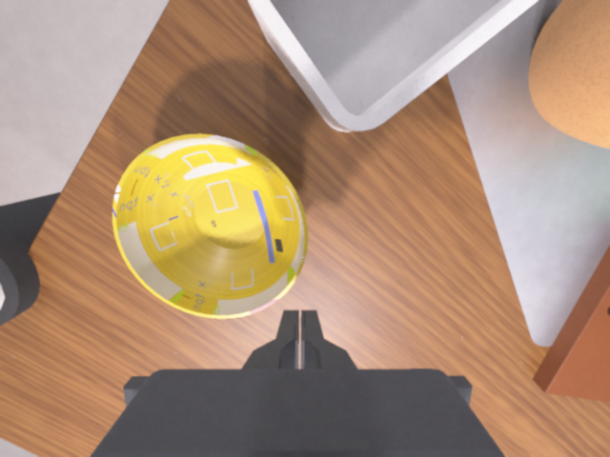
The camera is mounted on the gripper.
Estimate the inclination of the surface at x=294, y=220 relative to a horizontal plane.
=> ~57°
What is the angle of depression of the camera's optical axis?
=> ~71°
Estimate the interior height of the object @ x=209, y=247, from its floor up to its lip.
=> ~41 millimetres
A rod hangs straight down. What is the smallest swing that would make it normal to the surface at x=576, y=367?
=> ~0°
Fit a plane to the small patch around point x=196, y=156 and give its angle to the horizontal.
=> ~52°
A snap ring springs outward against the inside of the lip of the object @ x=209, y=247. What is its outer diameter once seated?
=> ~109 millimetres
